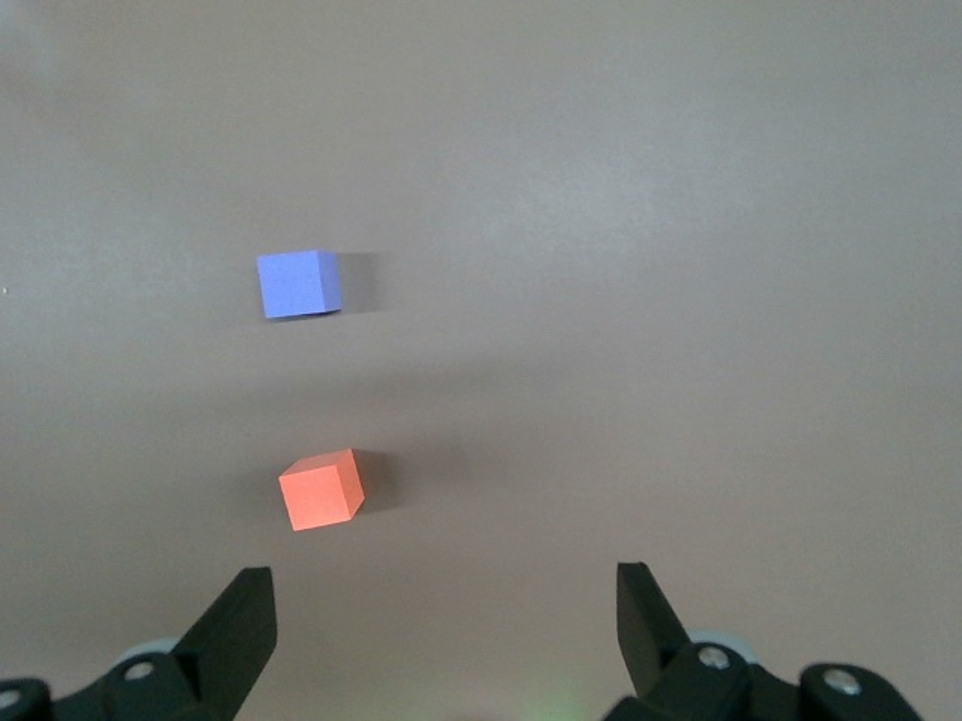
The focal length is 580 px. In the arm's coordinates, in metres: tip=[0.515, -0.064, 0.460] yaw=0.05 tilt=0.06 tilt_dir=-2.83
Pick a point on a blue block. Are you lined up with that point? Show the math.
Blue block: pixel (298, 281)
Going straight down, the gripper lands at: (497, 361)
Offset right in the picture ≈ -0.188 m
Offset up in the picture ≈ 0.087 m
Picture right, in the arm's axes = (cos(yaw), sin(yaw)) = (cos(0.05), sin(0.05)) = (0.999, 0.050)
Picture up, in the arm's axes = (-sin(yaw), cos(yaw)) = (-0.050, 0.999)
Move = offset right × picture right + offset up × picture up = -0.188 × (0.999, 0.050) + 0.087 × (-0.050, 0.999) = (-0.192, 0.078) m
New position = tip + move = (0.515, -0.064) + (-0.192, 0.078) = (0.323, 0.014) m
Length of the move = √((-0.192)² + 0.078²) = 0.207 m
Lined up (within 0.02 m)? 0.207 ≥ 0.02, so no
